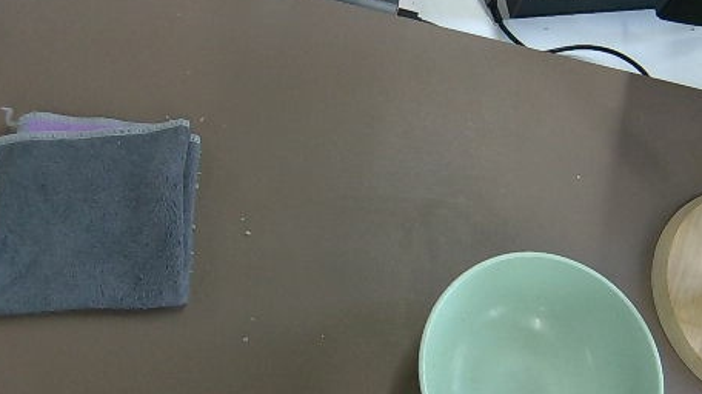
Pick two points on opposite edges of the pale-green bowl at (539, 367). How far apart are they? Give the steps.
Real size ≈ 13.3 cm
Edges: (421, 379), (662, 379)
Size in pixels = 662 - 421 = 241 px
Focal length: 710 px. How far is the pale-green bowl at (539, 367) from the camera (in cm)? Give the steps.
Depth = focal length × real size / size in pixels = 710 × 13.3 / 241 = 39.2 cm
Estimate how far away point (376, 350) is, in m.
0.43
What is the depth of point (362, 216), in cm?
46.7
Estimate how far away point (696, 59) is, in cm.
66.2
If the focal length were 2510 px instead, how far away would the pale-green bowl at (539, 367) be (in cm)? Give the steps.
Depth = focal length × real size / size in pixels = 2510 × 13.3 / 241 = 138.5 cm
